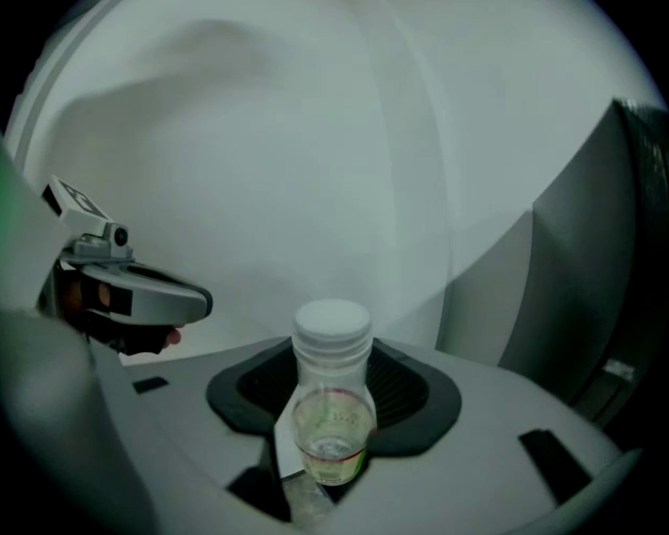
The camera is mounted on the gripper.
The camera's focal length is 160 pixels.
camera-to-spot at pixel (470,305) distance = 330 millimetres
camera-to-spot at pixel (469,328) distance = 335 millimetres
camera-to-spot at pixel (192,214) distance = 183 millimetres
camera-to-spot at pixel (313,231) distance = 300 millimetres
camera-to-spot at pixel (219,299) distance = 226 millimetres
camera-to-spot at pixel (347,203) distance = 331 millimetres
